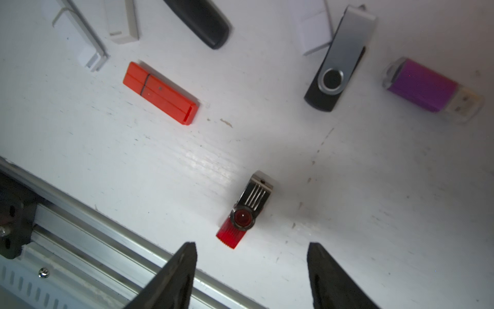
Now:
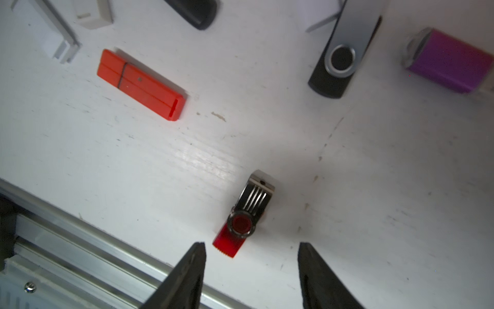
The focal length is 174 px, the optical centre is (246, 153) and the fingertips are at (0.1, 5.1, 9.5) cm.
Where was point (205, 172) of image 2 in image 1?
[212, 171]
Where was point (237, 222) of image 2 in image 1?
[239, 216]
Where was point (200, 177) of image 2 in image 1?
[207, 176]
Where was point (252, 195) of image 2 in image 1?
[252, 192]
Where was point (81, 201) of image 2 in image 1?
[98, 193]
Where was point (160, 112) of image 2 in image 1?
[175, 117]
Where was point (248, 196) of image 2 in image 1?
[249, 193]
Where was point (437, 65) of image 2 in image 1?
[411, 88]
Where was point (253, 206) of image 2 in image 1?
[254, 203]
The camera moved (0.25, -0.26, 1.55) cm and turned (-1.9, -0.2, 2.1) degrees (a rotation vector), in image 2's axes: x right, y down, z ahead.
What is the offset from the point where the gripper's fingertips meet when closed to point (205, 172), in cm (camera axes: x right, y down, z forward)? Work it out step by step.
In image 1: (212, 171)
Lens distortion: small
Corrected for the turn = (212, 171) rotated by (1.9, 0.2, -2.1) degrees = (213, 166)
Disparity in x = 213 − 205 = 8 px, too small to triangulate
Depth by eye ≈ 11.5 cm
Right of the camera = (x − centre x) × depth / focal length = (205 − 246) × 11.5 / 174 = -2.7 cm
Down from the camera = (y − centre y) × depth / focal length = (172 − 153) × 11.5 / 174 = 1.3 cm
From the fingertips = (right, down, depth) − fingertips = (-2.7, 1.3, 11.5) − (0.1, 5.1, 9.5) = (-2.8, -3.8, 2.0) cm
Would closing now pinch that exact spot? no
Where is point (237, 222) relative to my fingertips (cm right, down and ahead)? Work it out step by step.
In image 1: (239, 216)
Lens distortion: small
Corrected for the turn = (239, 216) rotated by (1.9, 0.2, -2.1) degrees = (242, 210)
Disparity in y = 210 − 222 = -12 px
Pixels from centre = 210 − 153 = 57 px
Depth = (focal length × move down − pixels from centre × move ahead) / disparity = (174 × (-0.26) − 57 × 1.55) / (-12) = (-45.24 − 88.35) / (-12) = -133.59 / (-12) = 11.1 cm
Right of the camera ≈ -0.6 cm
Down from the camera ≈ 4.1 cm
From the fingertips = (right, down, depth) − fingertips = (-0.6, 4.1, 11.1) − (0.1, 5.1, 9.5) = (-0.7, -1.0, 1.6) cm
Would closing now pinch that exact spot? no
